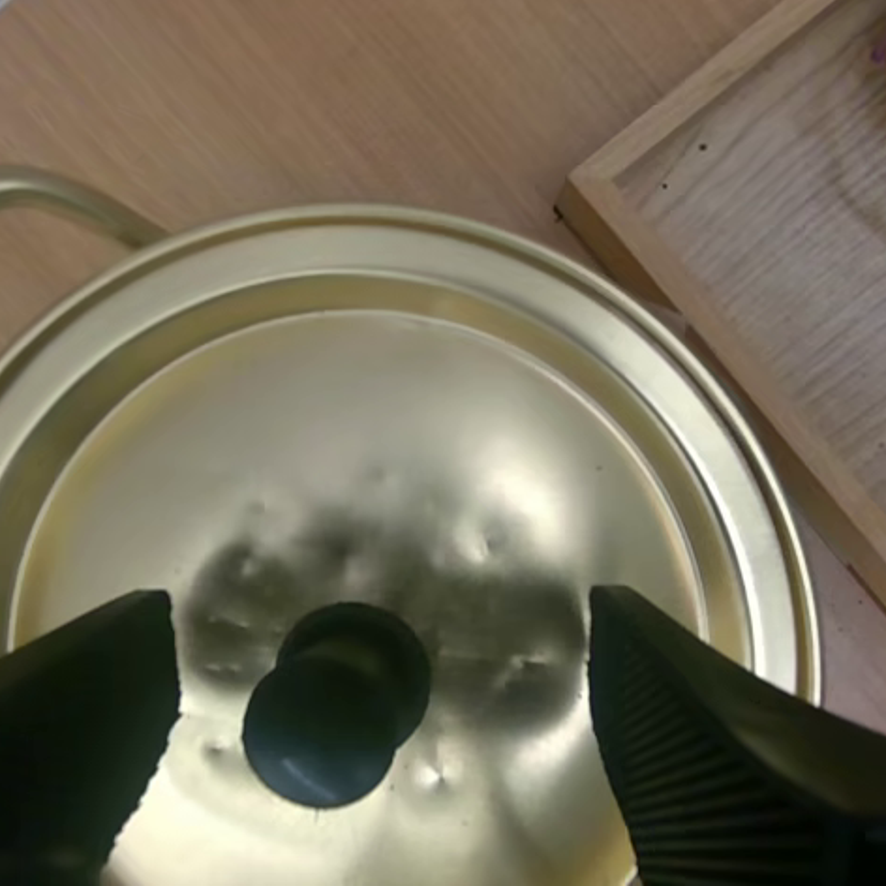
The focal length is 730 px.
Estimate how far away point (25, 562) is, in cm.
13.8
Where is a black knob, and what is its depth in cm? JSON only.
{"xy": [338, 702], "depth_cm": 10.6}
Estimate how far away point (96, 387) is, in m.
0.14
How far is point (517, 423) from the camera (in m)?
0.14
